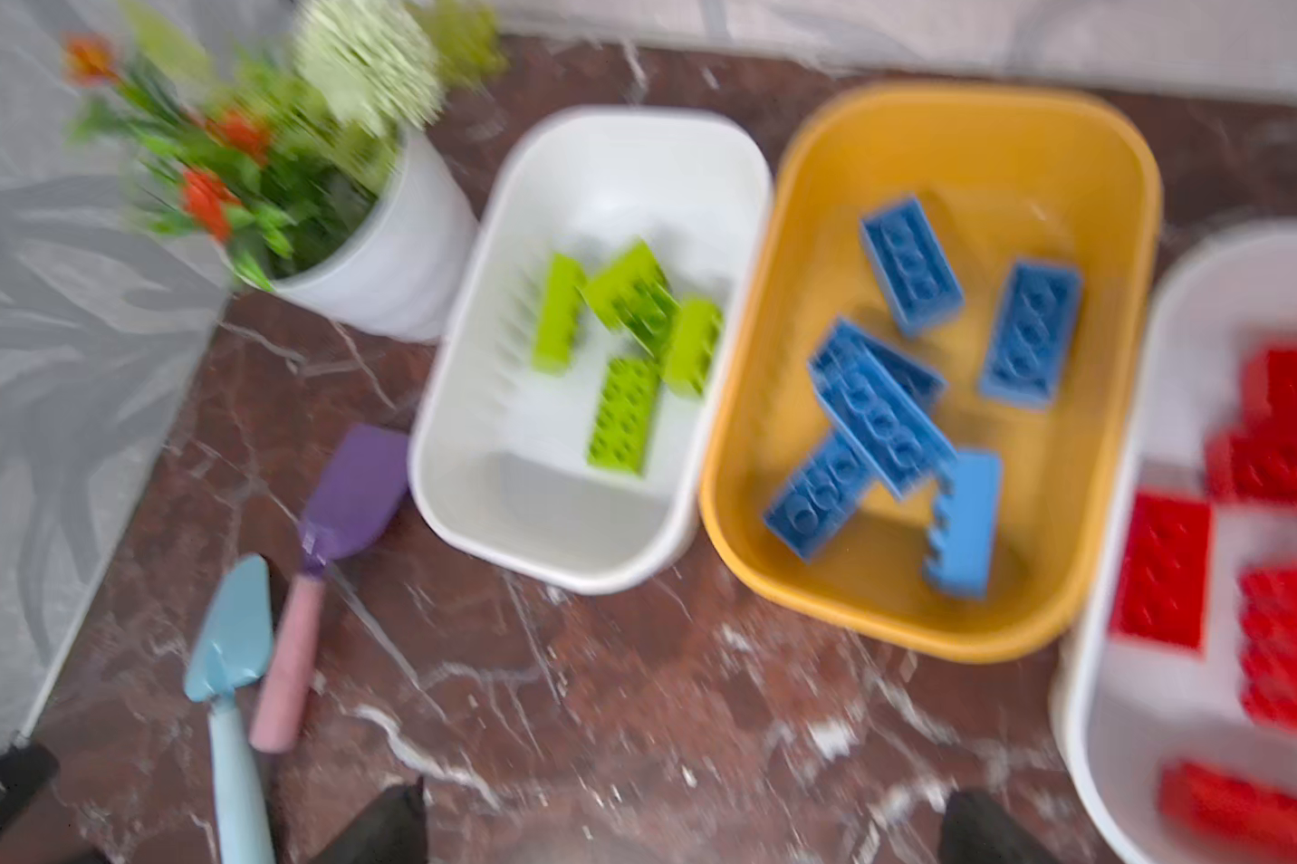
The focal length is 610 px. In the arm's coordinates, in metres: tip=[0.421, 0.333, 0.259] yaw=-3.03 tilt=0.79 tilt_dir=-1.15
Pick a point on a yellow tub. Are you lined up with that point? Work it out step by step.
Yellow tub: pixel (1026, 169)
Spot straight below the gripper: (809, 695)
Offset right in the picture ≈ 0.129 m
Offset up in the picture ≈ 0.241 m
Picture right, in the arm's axes = (cos(yaw), sin(yaw)) = (cos(-3.03), sin(-3.03)) = (-0.994, -0.111)
Picture up, in the arm's axes = (-sin(yaw), cos(yaw)) = (0.111, -0.994)
Move = offset right × picture right + offset up × picture up = 0.129 × (-0.994, -0.111) + 0.241 × (0.111, -0.994) = (-0.101, -0.254) m
Goal = tip + move = (0.421, 0.333) + (-0.101, -0.254) = (0.320, 0.079) m
Distance to move = √((-0.101)² + (-0.254)²) = 0.273 m
Lined up (within 0.02 m)? 0.273 ≥ 0.02, so no
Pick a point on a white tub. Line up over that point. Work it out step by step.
White tub: pixel (610, 177)
Spot straight below the gripper: (809, 695)
Offset right in the picture ≈ -0.101 m
Offset up in the picture ≈ 0.293 m
Picture right, in the arm's axes = (cos(yaw), sin(yaw)) = (cos(-3.03), sin(-3.03)) = (-0.994, -0.111)
Picture up, in the arm's axes = (-sin(yaw), cos(yaw)) = (0.111, -0.994)
Move = offset right × picture right + offset up × picture up = -0.101 × (-0.994, -0.111) + 0.293 × (0.111, -0.994) = (0.133, -0.280) m
Goal = tip + move = (0.421, 0.333) + (0.133, -0.280) = (0.554, 0.053) m
Distance to move = √(0.133² + (-0.280)²) = 0.310 m
Lined up already (within 0.02 m)? 0.310 ≥ 0.02, so no
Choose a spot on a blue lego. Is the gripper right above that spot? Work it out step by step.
Blue lego: pixel (924, 293)
Spot straight below the gripper: (809, 695)
Offset right in the picture ≈ 0.075 m
Offset up in the picture ≈ 0.190 m
Picture right, in the arm's axes = (cos(yaw), sin(yaw)) = (cos(-3.03), sin(-3.03)) = (-0.994, -0.111)
Picture up, in the arm's axes = (-sin(yaw), cos(yaw)) = (0.111, -0.994)
Move = offset right × picture right + offset up × picture up = 0.075 × (-0.994, -0.111) + 0.190 × (0.111, -0.994) = (-0.053, -0.197) m
Goal = tip + move = (0.421, 0.333) + (-0.053, -0.197) = (0.368, 0.136) m
Distance to move = √((-0.053)² + (-0.197)²) = 0.204 m
Lined up (within 0.02 m)? 0.204 ≥ 0.02, so no
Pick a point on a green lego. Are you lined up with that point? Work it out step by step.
Green lego: pixel (634, 388)
Spot straight below the gripper: (809, 695)
Offset right in the picture ≈ -0.086 m
Offset up in the picture ≈ 0.159 m
Picture right, in the arm's axes = (cos(yaw), sin(yaw)) = (cos(-3.03), sin(-3.03)) = (-0.994, -0.111)
Picture up, in the arm's axes = (-sin(yaw), cos(yaw)) = (0.111, -0.994)
Move = offset right × picture right + offset up × picture up = -0.086 × (-0.994, -0.111) + 0.159 × (0.111, -0.994) = (0.103, -0.148) m
Goal = tip + move = (0.421, 0.333) + (0.103, -0.148) = (0.524, 0.185) m
Distance to move = √(0.103² + (-0.148)²) = 0.180 m
Lined up (within 0.02 m)? 0.180 ≥ 0.02, so no
